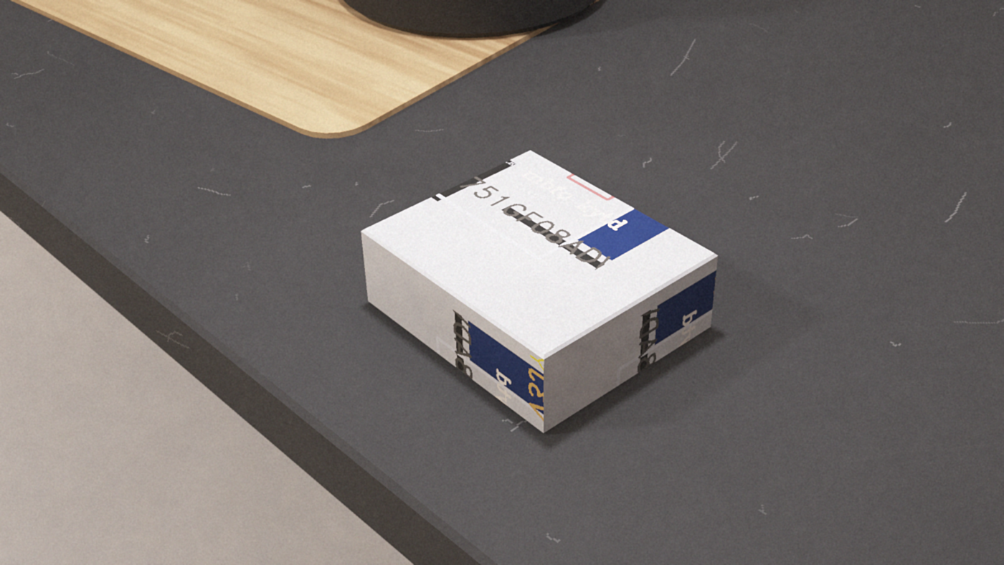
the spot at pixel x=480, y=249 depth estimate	37.9 cm
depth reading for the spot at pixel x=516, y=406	36.1 cm
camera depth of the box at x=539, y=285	36.4 cm
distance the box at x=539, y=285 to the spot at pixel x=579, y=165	11.7 cm
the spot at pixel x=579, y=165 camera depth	47.1 cm
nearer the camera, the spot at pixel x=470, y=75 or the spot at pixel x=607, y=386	The spot at pixel x=607, y=386
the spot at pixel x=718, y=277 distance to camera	41.4 cm
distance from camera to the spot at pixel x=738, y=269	41.7 cm
